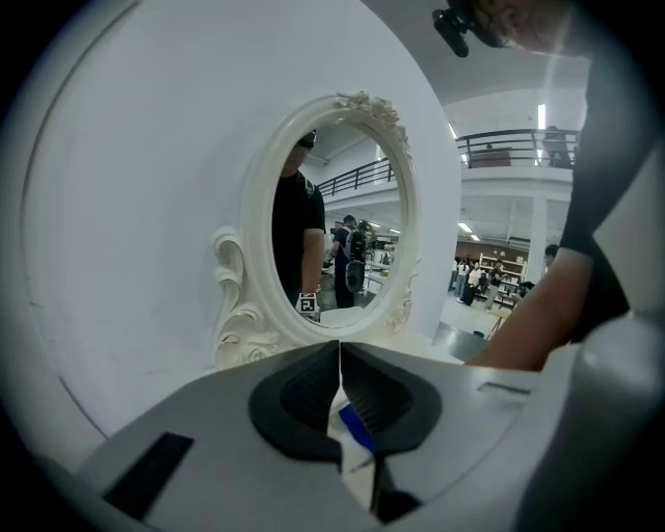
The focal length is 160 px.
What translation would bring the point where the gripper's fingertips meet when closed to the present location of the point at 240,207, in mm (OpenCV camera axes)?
(-171, -154, 127)

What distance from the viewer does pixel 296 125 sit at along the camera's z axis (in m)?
0.23

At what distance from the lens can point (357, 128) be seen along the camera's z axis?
13.28 inches

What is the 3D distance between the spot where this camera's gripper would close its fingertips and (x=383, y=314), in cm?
43.9

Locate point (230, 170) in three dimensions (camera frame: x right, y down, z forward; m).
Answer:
(-0.184, -0.167, 0.220)

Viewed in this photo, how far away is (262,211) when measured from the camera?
0.773 feet

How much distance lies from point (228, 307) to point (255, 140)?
0.31 metres

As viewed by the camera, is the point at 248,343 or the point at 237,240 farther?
the point at 248,343

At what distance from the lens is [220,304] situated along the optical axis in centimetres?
25.8

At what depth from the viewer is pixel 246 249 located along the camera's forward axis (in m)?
0.23

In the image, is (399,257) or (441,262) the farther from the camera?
(441,262)

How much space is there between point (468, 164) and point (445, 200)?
281.3cm

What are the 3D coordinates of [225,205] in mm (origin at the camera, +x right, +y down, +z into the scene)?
(-191, -106, 232)

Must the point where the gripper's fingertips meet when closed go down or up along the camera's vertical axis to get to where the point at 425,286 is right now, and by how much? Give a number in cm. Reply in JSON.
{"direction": "down", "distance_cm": 4.9}

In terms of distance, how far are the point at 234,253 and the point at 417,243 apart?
558 millimetres

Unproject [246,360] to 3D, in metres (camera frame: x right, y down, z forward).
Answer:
(-0.173, 0.186, 0.256)

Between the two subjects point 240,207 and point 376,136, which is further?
point 376,136

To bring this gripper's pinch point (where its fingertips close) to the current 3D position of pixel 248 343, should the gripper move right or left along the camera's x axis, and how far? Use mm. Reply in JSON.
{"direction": "left", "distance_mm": 177}

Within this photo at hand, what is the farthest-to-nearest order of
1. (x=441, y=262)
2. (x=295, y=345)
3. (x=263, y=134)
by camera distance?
(x=441, y=262)
(x=295, y=345)
(x=263, y=134)

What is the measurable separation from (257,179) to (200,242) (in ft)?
0.48

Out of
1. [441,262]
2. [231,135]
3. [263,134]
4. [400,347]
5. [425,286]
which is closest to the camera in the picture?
[231,135]

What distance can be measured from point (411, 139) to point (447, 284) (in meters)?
0.97

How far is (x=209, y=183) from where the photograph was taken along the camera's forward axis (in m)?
0.21

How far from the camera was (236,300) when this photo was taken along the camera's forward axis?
244mm

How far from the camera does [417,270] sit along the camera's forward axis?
22.73 inches

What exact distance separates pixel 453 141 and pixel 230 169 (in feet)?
4.54

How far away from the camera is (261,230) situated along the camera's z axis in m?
0.24
